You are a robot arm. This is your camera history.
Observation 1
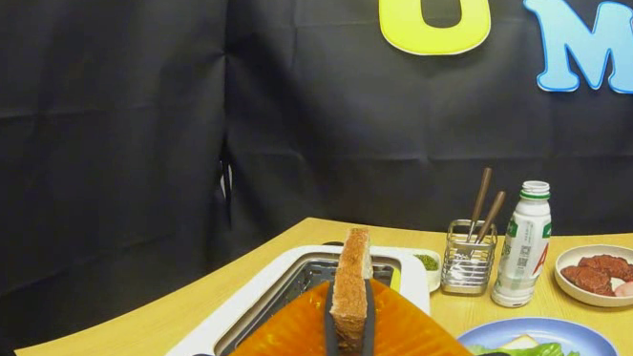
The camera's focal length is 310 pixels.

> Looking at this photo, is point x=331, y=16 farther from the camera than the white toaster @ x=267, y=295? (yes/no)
yes
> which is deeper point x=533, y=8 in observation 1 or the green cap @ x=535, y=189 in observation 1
point x=533, y=8 in observation 1
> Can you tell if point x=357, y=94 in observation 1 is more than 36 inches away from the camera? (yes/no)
no
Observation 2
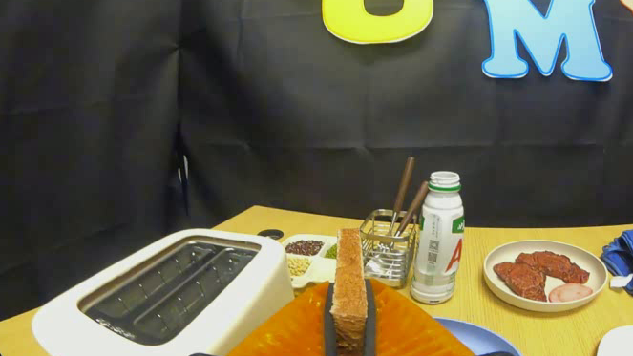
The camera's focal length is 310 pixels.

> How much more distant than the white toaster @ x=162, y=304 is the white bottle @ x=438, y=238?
6.7 inches
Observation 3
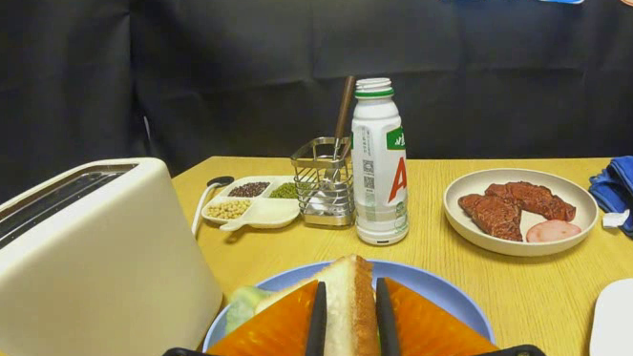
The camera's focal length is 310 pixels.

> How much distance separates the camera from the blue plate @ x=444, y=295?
8.5 inches
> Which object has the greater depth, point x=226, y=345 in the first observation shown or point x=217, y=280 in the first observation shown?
point x=217, y=280 in the first observation shown
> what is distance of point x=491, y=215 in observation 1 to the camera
17.4 inches
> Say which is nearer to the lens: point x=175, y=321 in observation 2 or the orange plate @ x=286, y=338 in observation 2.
the orange plate @ x=286, y=338 in observation 2
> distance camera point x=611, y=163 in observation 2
19.9 inches
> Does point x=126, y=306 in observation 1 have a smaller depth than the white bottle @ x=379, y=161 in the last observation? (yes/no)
no
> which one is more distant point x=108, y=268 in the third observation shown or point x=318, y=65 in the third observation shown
point x=318, y=65 in the third observation shown
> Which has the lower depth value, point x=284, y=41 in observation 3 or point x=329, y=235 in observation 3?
point x=329, y=235 in observation 3
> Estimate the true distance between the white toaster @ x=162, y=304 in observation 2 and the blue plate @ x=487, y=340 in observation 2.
11.9 inches
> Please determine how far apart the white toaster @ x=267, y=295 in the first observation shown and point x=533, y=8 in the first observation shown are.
33.6 inches
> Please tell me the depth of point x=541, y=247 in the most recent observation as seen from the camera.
9.4 inches
